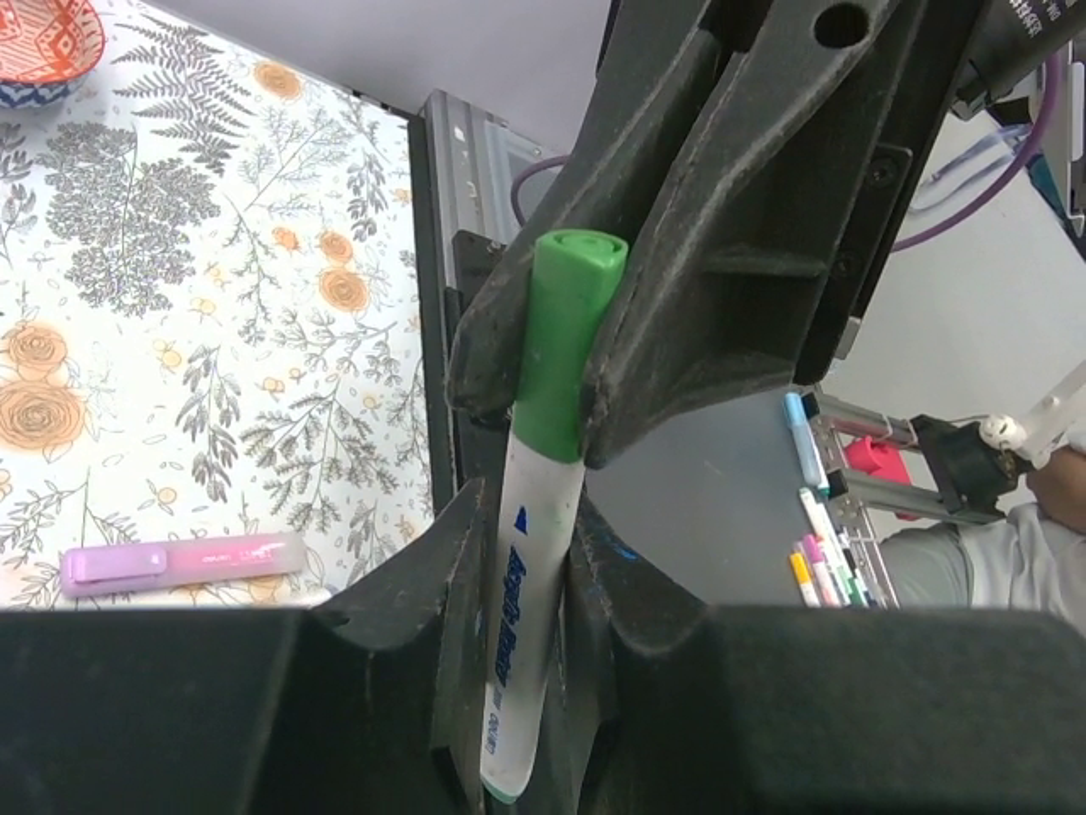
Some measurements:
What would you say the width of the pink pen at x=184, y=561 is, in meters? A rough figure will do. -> Around 0.02m, I'd say.
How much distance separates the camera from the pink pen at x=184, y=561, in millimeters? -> That's 346mm.
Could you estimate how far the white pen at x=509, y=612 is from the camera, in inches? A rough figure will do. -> About 4in from the camera.
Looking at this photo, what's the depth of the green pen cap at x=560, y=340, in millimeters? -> It's about 85mm away.
